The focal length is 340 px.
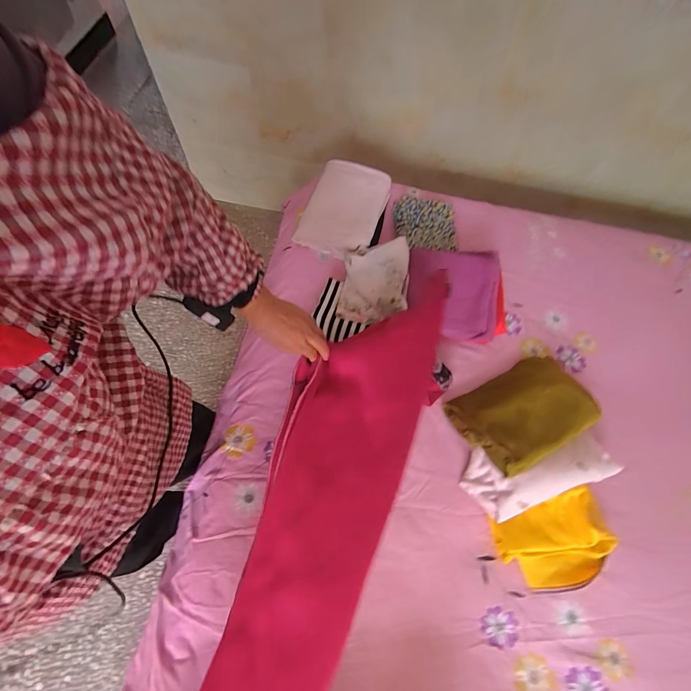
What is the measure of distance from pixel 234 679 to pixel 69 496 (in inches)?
15.00

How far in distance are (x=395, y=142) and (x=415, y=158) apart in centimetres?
9.5

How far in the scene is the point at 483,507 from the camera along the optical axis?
64.6 cm

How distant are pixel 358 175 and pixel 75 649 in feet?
4.869

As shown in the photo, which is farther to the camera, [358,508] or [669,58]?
[669,58]

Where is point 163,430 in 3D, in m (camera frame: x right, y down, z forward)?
(-0.301, 0.141, 0.567)

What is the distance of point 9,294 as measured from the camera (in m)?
0.199

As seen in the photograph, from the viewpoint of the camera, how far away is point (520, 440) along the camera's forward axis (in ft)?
2.097

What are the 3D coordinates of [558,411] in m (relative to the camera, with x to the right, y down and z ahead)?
(0.410, 0.128, 0.662)

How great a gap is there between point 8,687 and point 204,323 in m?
1.117

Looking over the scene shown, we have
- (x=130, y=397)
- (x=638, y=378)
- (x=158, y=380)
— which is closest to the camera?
(x=130, y=397)

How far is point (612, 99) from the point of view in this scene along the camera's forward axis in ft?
3.120

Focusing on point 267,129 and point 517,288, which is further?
point 267,129

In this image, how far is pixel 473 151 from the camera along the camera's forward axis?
119.6 centimetres

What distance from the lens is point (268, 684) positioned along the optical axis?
436 millimetres

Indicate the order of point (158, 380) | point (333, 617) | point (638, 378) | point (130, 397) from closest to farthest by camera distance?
point (130, 397) < point (333, 617) < point (158, 380) < point (638, 378)

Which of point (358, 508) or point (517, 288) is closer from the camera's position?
point (358, 508)

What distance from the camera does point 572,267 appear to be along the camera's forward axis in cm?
88.1

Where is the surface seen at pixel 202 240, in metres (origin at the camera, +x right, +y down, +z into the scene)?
(-0.154, -0.113, 0.371)

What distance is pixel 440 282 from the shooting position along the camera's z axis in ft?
2.071

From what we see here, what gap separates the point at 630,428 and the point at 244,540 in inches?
32.53

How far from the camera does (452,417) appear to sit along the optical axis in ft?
2.365

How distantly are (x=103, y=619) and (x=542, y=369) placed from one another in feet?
4.363
